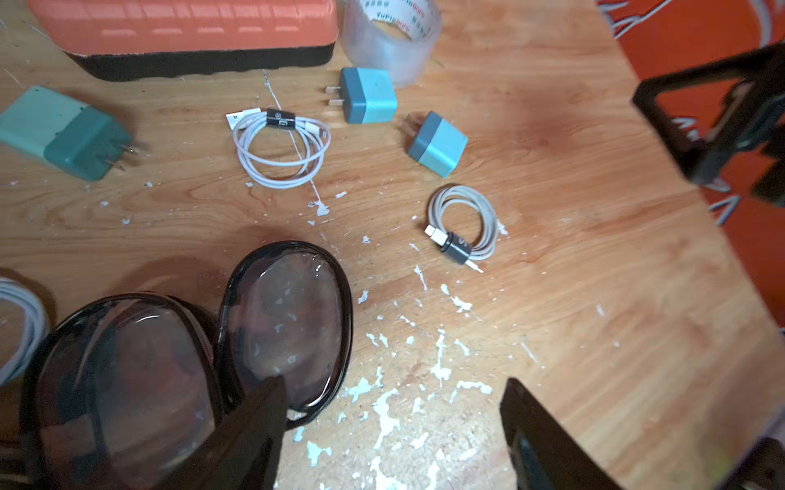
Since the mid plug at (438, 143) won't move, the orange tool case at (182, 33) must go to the right in the image to meet it.
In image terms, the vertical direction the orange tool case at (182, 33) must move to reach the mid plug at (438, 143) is down.
